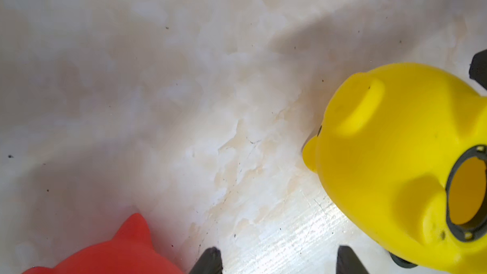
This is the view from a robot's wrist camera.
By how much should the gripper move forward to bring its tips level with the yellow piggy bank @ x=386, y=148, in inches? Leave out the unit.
1.5
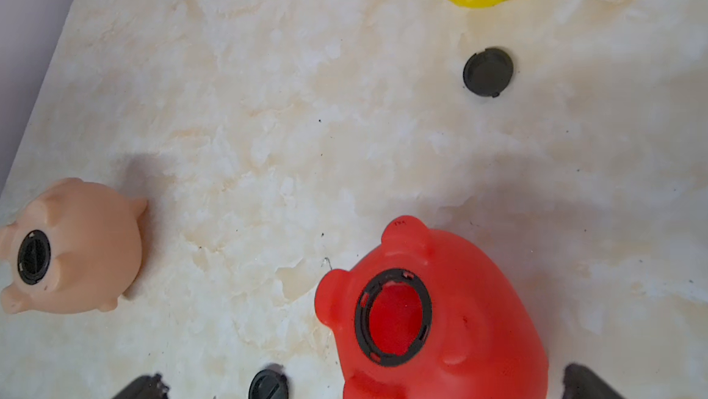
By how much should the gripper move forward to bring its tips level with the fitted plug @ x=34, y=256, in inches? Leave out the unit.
8.8
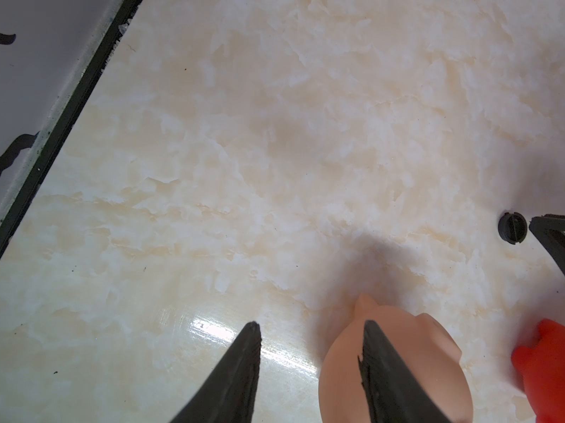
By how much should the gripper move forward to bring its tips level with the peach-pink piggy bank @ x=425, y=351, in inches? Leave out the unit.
1.6
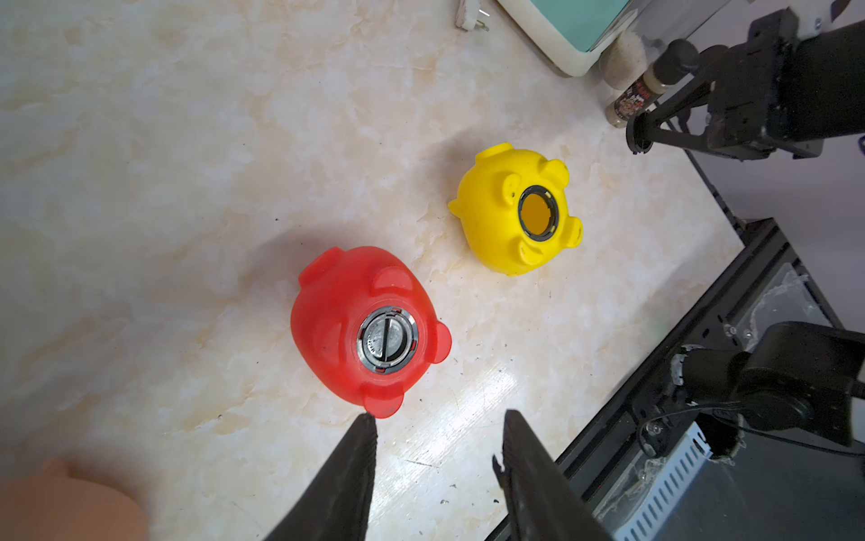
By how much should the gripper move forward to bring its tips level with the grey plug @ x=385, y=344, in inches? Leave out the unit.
4.1
